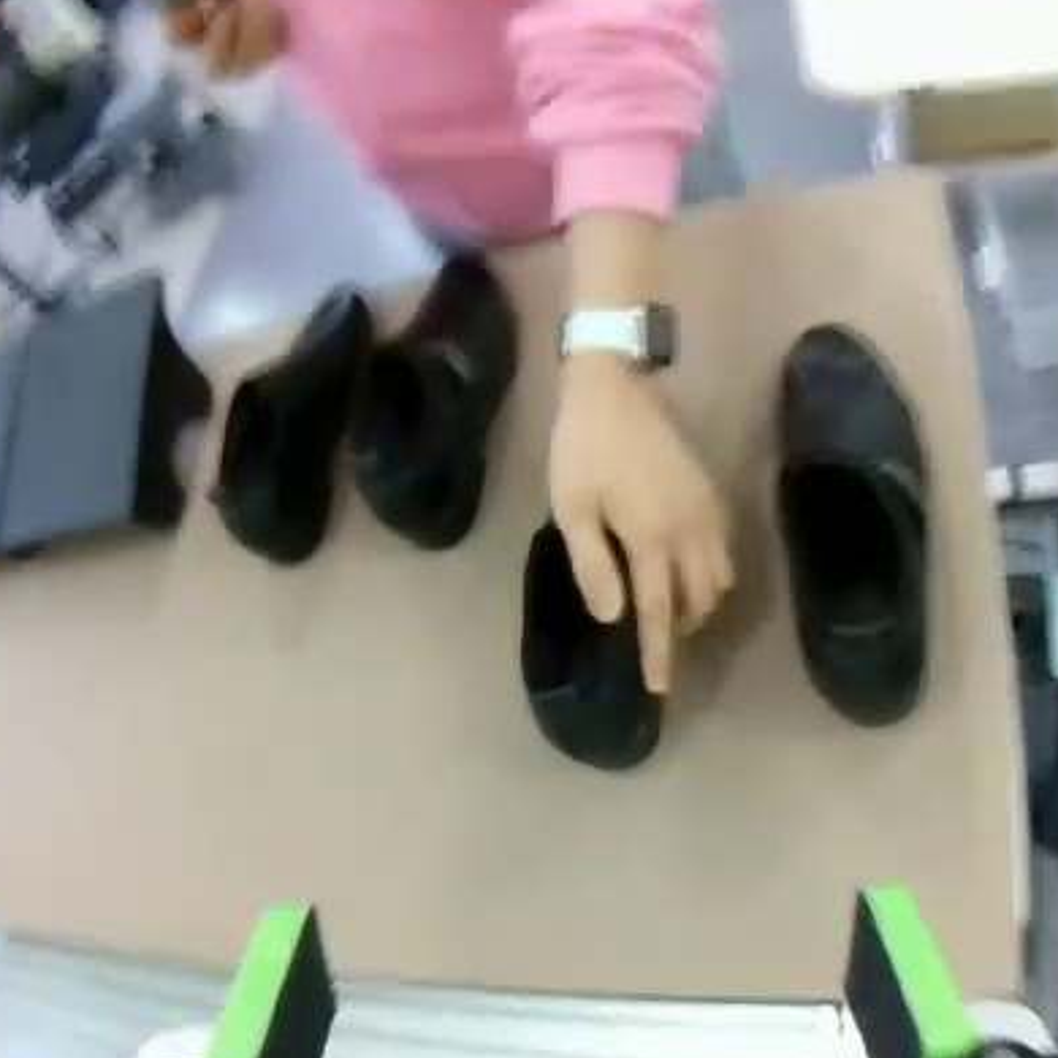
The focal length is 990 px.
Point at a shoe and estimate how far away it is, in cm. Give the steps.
Pixel: (579, 693)
Edge pixels: (535, 531), (619, 769)
Apparent size = √((619 - 535)² + (769 - 531)²) = 252 px
Real size ≈ 14.8 cm
Distance = focal length × real size / apparent size = 990 × 14.8 / 252 = 58.1 cm
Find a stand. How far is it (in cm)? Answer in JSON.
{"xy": [44, 435], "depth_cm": 87.4}
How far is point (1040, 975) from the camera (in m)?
1.215
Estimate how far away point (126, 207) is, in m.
3.200
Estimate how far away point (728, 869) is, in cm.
54.9
